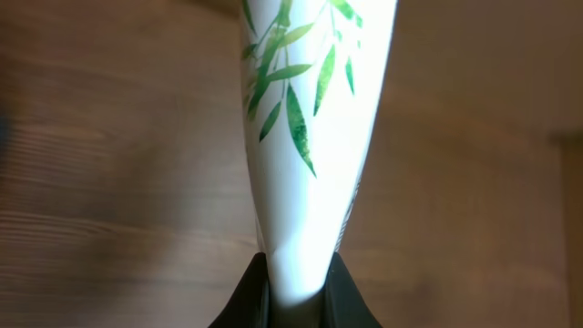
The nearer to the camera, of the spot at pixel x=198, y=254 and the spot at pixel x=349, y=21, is the spot at pixel x=349, y=21.
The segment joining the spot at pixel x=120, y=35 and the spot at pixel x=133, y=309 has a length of 40.4 cm.
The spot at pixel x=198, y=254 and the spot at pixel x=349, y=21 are 44.5 cm apart.
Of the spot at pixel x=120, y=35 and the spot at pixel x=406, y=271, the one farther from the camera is the spot at pixel x=406, y=271.
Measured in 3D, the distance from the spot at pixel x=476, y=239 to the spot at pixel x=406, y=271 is 23.9 cm.
